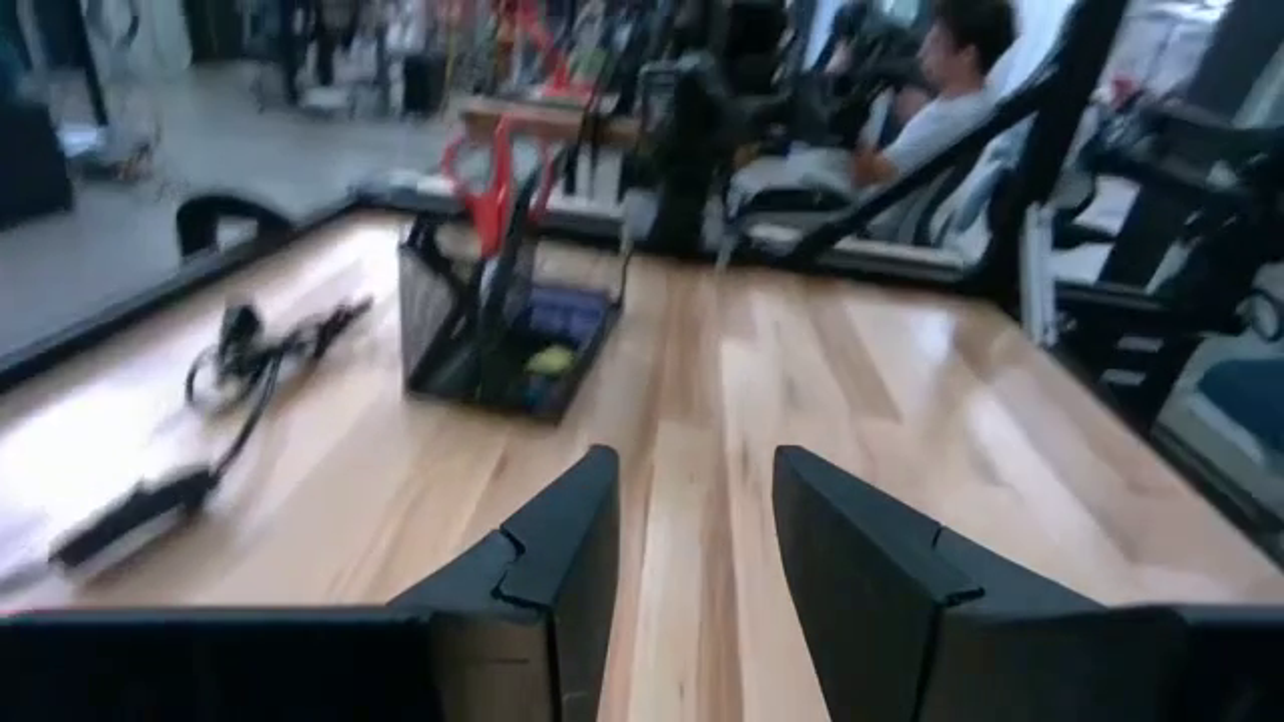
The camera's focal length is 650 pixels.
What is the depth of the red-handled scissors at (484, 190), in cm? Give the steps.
True span ~ 4.1 cm
Opposite edges: (456, 195), (515, 185)
Span in pixels = sqrt((515 - 456)**2 + (195 - 185)**2) = 60 px
Distance from the camera = focal length * true span / span in pixels = 650 * 4.1 / 60 = 44.4 cm
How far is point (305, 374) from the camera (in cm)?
42.1
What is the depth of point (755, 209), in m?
0.712
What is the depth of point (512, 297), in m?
0.438
